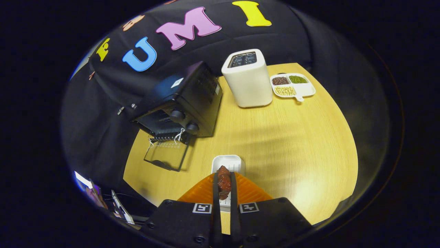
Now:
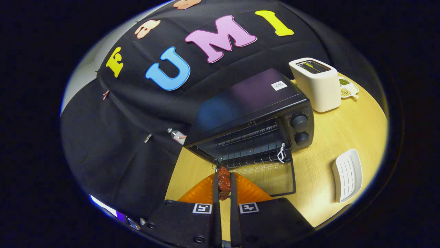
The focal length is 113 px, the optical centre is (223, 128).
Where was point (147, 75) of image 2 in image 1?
[123, 60]
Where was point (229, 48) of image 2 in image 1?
[192, 37]
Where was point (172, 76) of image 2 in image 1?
[142, 60]
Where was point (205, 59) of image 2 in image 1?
[169, 47]
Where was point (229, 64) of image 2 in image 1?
[190, 51]
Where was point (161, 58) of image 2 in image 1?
[136, 46]
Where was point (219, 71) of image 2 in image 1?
[180, 56]
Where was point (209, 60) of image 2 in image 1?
[172, 47]
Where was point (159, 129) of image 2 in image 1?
[130, 103]
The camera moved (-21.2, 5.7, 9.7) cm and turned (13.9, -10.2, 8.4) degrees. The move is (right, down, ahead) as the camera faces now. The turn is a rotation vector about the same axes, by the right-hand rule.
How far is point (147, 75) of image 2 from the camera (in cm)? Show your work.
Same point in image 1: (123, 60)
Lens distortion: too large to triangulate
Depth by eye ≈ 59.5 cm
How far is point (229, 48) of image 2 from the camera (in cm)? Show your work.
Same point in image 1: (192, 37)
Lens distortion: too large to triangulate
Depth by eye ≈ 48.8 cm
